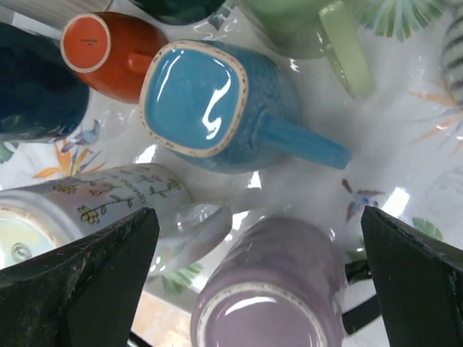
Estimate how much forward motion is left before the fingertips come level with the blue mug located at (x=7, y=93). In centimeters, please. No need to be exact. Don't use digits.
Ten centimetres.
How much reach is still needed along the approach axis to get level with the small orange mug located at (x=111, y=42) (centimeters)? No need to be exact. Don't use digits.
Twelve centimetres.
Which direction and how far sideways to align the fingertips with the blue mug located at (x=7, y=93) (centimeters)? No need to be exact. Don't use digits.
Sixteen centimetres left.
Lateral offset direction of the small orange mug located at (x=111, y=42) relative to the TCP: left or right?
Left.
